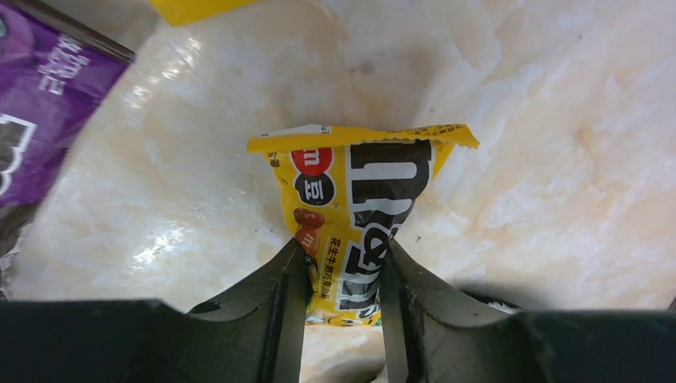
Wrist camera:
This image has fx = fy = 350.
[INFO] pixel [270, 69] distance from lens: 10.4 cm.
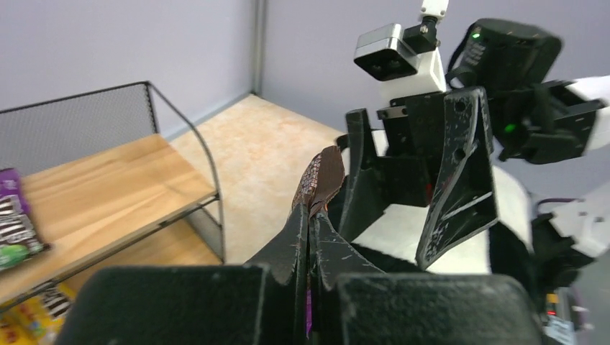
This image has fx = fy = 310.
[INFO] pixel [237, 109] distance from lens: 85.0 cm.
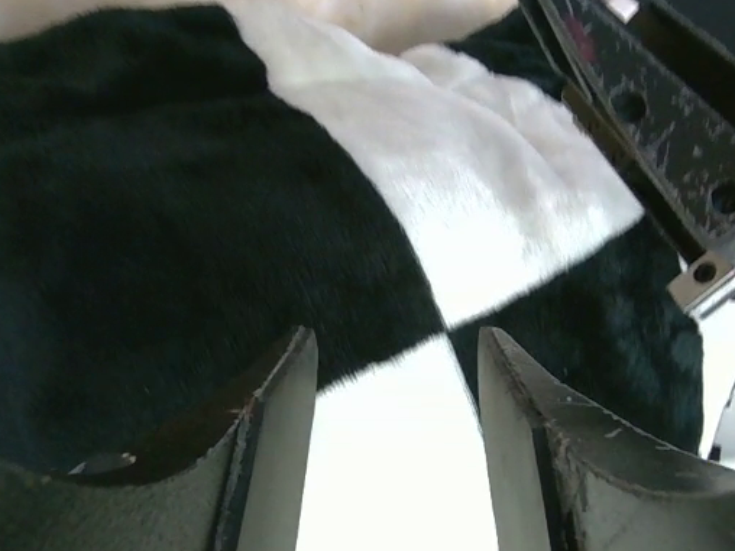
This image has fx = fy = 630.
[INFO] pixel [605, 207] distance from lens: 25.8 cm.
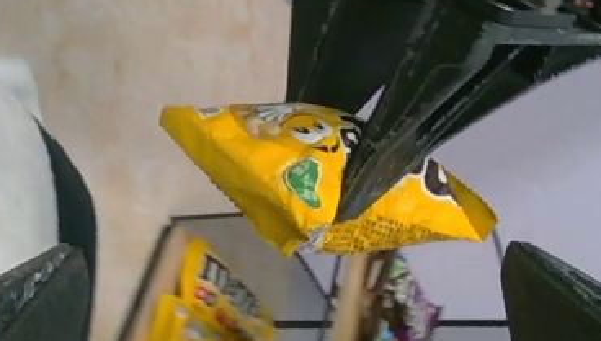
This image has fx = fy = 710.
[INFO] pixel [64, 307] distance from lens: 13.9 cm.
